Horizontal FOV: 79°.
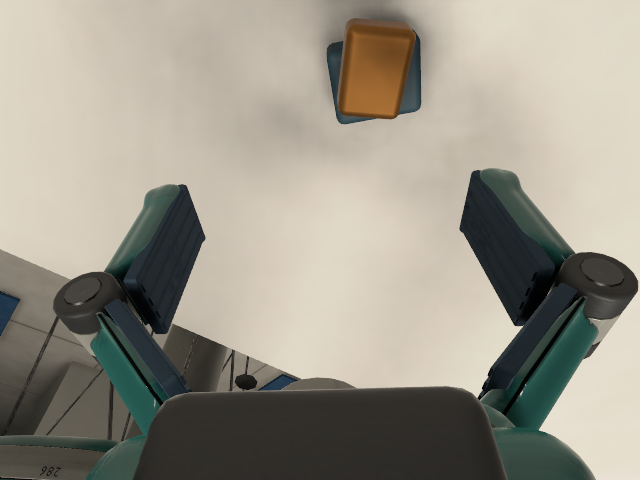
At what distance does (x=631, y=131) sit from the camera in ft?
0.757

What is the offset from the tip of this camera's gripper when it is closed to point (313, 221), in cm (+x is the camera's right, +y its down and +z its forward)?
(-0.9, -0.1, 14.0)

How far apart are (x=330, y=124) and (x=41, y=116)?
0.168m

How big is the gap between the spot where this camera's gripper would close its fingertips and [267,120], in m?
0.112

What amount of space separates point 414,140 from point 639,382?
415 millimetres

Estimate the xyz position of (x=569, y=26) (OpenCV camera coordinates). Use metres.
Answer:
(0.125, -0.107, 0.193)

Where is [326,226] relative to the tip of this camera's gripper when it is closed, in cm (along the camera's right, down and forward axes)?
(0.1, 0.3, 14.3)

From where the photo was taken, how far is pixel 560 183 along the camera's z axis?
0.836ft

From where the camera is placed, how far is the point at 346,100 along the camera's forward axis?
180 mm

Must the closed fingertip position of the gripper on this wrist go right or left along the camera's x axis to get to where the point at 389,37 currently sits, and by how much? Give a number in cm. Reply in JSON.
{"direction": "right", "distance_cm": 2.5}

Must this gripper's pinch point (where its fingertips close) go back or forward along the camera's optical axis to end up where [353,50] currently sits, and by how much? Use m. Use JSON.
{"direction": "forward", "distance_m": 0.030}

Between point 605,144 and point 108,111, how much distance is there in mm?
297

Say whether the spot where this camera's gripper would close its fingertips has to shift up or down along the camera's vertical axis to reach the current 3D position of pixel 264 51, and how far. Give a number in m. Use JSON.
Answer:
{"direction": "up", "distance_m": 0.085}

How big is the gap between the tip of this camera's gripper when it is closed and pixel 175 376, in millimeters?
78

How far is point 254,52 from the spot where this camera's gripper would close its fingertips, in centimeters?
11.4

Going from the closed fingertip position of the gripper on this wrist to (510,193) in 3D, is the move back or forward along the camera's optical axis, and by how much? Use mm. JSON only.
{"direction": "back", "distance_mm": 24}

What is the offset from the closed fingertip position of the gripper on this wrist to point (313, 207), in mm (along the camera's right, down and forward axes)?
(-8, -10, 132)

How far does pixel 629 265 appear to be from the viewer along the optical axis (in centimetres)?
30.6

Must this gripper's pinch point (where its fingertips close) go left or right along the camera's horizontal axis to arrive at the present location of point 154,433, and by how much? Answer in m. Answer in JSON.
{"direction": "left", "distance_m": 0.019}

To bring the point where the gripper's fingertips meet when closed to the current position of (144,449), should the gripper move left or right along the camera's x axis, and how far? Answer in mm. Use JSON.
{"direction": "left", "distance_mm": 20}
